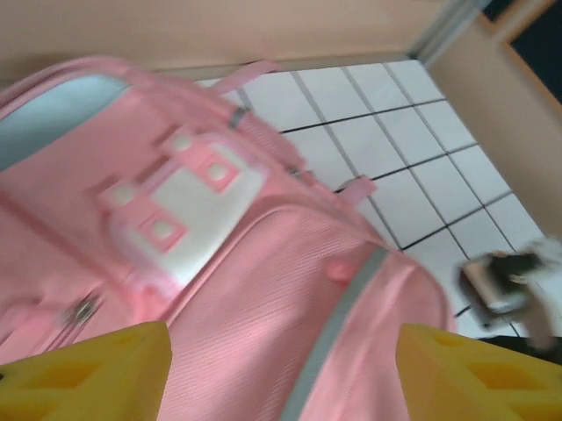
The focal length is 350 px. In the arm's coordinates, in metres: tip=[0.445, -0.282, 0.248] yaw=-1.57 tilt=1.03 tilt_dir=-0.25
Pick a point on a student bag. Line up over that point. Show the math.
Student bag: pixel (290, 289)
Spot straight below the gripper: (198, 376)
Offset right in the picture ≈ 0.056 m
Offset up in the picture ≈ 0.055 m
Picture right, in the arm's axes = (cos(yaw), sin(yaw)) = (cos(-1.57), sin(-1.57)) = (0.001, -1.000)
Picture up, in the arm's axes = (-sin(yaw), cos(yaw)) = (1.000, 0.001)
Move = offset right × picture right + offset up × picture up = 0.056 × (0.001, -1.000) + 0.055 × (1.000, 0.001) = (0.055, -0.056) m
Target = tip + move = (0.445, -0.282) + (0.055, -0.056) = (0.500, -0.338) m
Distance to move = √(0.055² + (-0.056)²) = 0.078 m
Lined up to begin with (within 0.02 m)? 0.078 ≥ 0.02, so no
